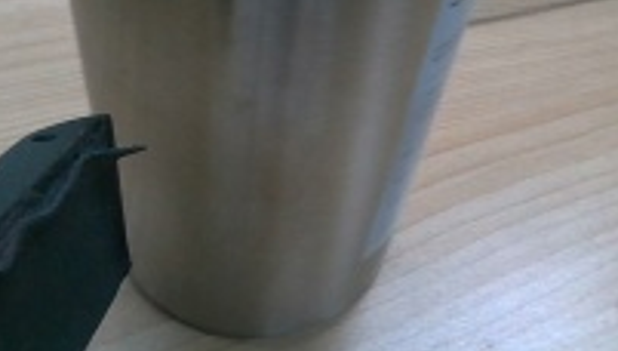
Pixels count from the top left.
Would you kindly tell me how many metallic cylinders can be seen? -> There is one metallic cylinder.
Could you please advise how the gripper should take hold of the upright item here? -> Gently, around its sides, keeping it upright.
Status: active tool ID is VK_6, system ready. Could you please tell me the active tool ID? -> The active tool ID is VK_6.
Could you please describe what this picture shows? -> A close-up shows the lower part of a metallic cylinder standing on a light wood-grain surface, with a dark gripper finger at the left.
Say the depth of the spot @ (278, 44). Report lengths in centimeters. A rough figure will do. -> 11 centimeters.
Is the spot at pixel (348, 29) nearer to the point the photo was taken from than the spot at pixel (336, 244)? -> Yes.
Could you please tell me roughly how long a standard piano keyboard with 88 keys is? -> About 1.2 metres.
